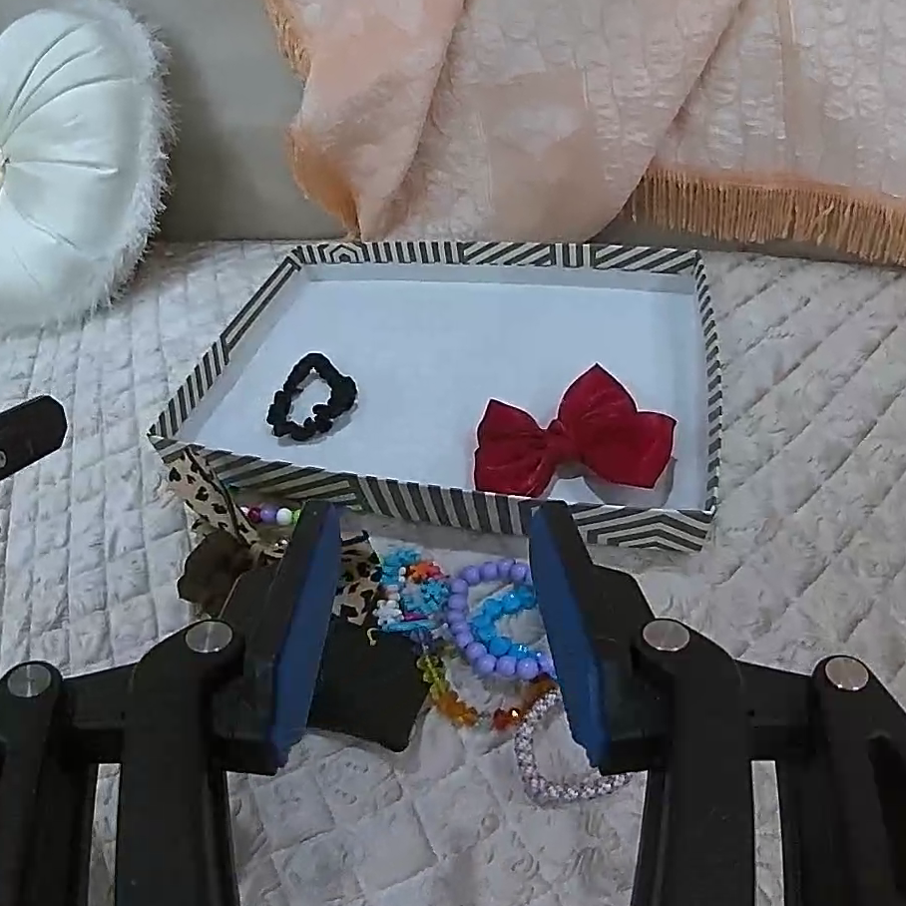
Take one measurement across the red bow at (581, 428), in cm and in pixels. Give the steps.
Real span ≈ 10.9 cm
Edges: (477, 436), (674, 422)
Span in the image = √((674 − 477)² + (436 − 422)²) = 197 px
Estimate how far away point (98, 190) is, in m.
0.52
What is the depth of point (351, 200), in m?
0.57
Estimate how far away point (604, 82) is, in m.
0.40
